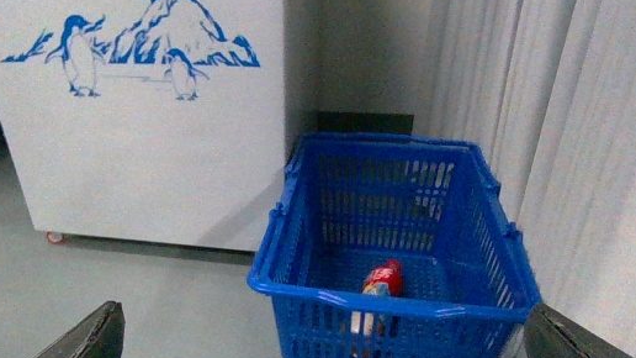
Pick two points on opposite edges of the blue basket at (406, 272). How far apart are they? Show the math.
Physical span ≈ 32.1 cm
Edges: (258, 250), (539, 292)
Apparent span = sqrt((539 - 258)^2 + (292 - 250)^2) = 284 px
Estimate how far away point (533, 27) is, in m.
0.565
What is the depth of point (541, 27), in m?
0.543
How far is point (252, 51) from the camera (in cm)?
70.6
